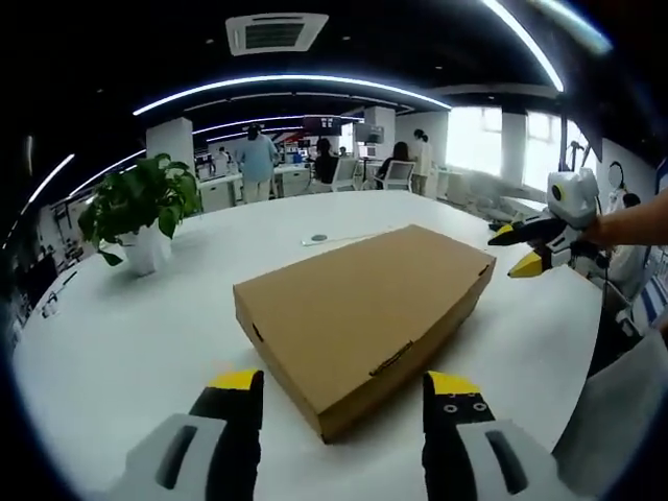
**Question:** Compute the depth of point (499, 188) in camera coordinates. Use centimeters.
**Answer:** about 332 centimetres

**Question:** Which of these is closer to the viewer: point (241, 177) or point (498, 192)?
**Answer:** point (241, 177)

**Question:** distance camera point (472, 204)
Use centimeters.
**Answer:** about 379 centimetres

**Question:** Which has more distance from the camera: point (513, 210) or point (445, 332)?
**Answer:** point (513, 210)

